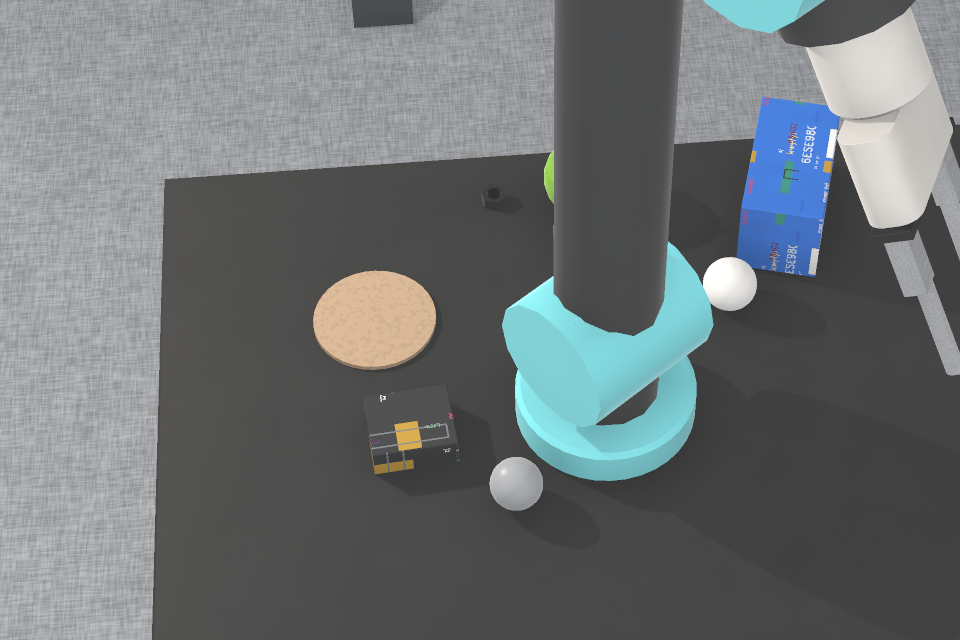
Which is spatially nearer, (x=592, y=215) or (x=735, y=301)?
(x=592, y=215)

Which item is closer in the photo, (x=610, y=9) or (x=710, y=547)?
(x=610, y=9)

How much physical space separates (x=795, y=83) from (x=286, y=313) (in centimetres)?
146.0

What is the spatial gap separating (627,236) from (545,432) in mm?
223

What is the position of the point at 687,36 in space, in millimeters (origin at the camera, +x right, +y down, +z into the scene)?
(295, -402, 3132)

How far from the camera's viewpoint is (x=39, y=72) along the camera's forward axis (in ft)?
10.242

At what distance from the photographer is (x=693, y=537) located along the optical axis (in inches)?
64.23

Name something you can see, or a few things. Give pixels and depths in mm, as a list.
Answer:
- coaster [374,320]: 1763 mm

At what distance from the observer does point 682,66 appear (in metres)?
3.095

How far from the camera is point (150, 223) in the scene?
2.939m

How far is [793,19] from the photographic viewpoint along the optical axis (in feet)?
3.612

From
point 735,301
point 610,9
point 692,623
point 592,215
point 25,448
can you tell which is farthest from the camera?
point 25,448

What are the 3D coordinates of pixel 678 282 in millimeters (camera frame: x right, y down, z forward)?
(143, -27, 1592)

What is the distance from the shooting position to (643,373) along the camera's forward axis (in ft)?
5.218

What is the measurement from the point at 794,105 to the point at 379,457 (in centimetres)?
45.8

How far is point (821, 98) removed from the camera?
3049mm

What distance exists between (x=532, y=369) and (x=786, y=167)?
29.2 cm

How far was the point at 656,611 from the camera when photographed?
62.72 inches
